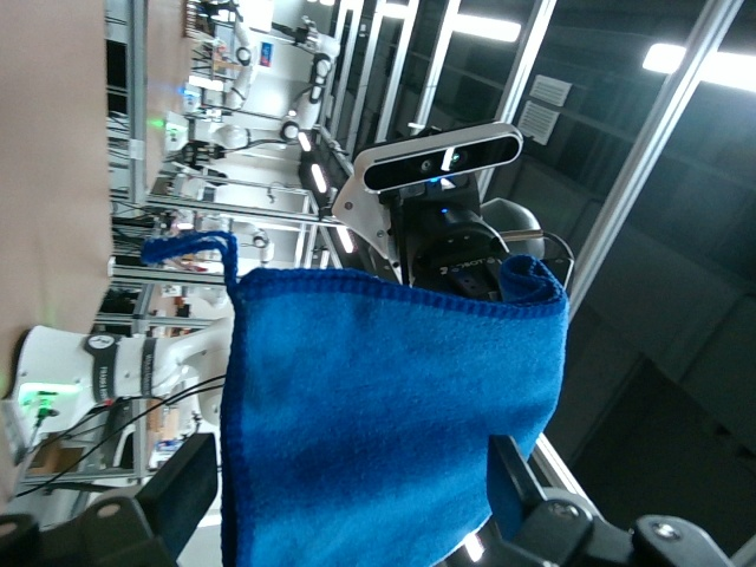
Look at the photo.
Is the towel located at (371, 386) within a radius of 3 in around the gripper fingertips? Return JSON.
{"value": true}

